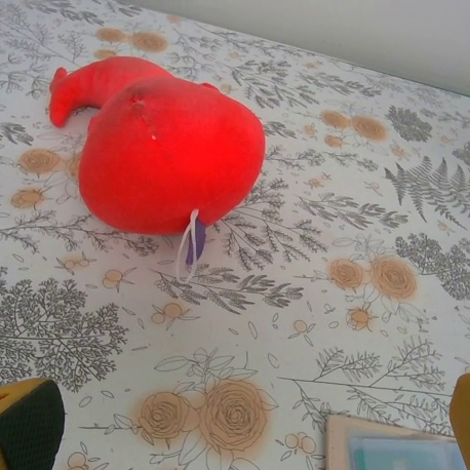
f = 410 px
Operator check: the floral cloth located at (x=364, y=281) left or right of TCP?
right
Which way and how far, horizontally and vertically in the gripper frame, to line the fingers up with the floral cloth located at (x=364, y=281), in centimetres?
right: 9.0, then down: 9.2
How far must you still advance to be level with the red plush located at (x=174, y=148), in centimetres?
16.3
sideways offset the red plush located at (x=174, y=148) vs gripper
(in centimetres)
left: 4.5
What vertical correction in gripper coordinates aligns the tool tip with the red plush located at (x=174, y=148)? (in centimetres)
up: 2.3
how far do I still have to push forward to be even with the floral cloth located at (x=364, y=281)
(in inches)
8.3
